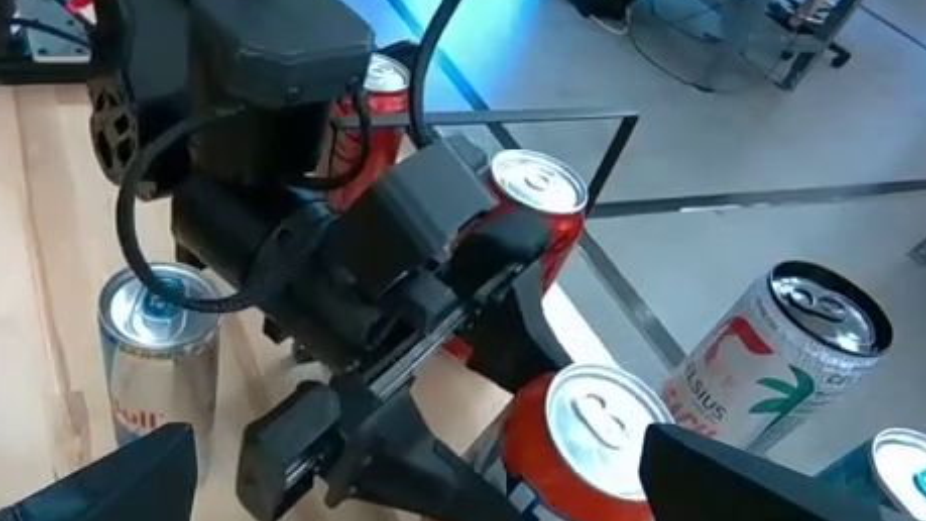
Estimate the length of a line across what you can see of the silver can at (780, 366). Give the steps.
True size ≈ 5.3 cm
Edge pixels: (728, 313), (820, 406)
Apparent size = √((820 - 728)² + (406 - 313)²) = 131 px
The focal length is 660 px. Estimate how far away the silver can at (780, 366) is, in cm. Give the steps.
Depth = focal length · true size / apparent size = 660 · 5.3 / 131 = 26.7 cm
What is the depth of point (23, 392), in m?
0.39
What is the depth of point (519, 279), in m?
0.28
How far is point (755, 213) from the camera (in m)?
2.36
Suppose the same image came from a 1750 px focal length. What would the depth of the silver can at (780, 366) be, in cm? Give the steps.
Depth = focal length · true size / apparent size = 1750 · 5.3 / 131 = 70.8 cm
